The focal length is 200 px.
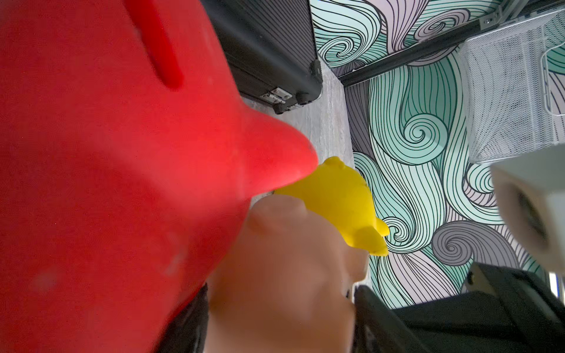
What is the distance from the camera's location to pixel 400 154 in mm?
645

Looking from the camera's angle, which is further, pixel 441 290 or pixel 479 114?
pixel 441 290

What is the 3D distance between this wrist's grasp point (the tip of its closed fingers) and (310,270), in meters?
0.018

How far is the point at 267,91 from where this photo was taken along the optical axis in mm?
202

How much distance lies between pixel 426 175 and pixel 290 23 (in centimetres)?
63.0

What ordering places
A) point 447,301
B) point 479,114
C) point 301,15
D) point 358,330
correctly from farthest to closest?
point 479,114 > point 301,15 > point 447,301 > point 358,330

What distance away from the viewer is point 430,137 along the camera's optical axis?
60.0cm

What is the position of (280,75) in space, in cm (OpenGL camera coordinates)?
(0.2, 9.0, -18.1)

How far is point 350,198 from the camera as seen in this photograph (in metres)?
0.204

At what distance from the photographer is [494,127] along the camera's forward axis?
49.3 centimetres

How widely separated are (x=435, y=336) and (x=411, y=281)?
0.718m

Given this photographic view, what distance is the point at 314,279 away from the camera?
9.5 cm

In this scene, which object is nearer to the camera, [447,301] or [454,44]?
[447,301]

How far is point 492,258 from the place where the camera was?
555 mm

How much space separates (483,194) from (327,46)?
0.577 meters

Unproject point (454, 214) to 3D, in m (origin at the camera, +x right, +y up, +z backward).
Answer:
(0.525, -0.094, -0.588)

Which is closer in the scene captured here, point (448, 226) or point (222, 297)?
point (222, 297)

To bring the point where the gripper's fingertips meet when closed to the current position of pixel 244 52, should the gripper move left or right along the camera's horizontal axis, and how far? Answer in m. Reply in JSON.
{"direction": "left", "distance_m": 0.025}

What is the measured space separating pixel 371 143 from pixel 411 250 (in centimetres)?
35.9

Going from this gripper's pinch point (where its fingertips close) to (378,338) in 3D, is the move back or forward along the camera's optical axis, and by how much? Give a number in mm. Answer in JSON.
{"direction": "back", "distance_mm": 27}

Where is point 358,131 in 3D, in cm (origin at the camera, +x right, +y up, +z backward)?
(28.6, 16.3, -70.1)

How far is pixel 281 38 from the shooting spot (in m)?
0.173

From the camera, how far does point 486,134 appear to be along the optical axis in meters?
0.503

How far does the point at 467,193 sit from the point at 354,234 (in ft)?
1.960

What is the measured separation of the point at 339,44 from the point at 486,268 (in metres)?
0.545

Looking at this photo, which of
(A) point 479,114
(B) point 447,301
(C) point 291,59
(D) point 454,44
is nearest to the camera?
(B) point 447,301

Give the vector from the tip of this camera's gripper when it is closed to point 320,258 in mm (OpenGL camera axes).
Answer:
(22, 12, -8)
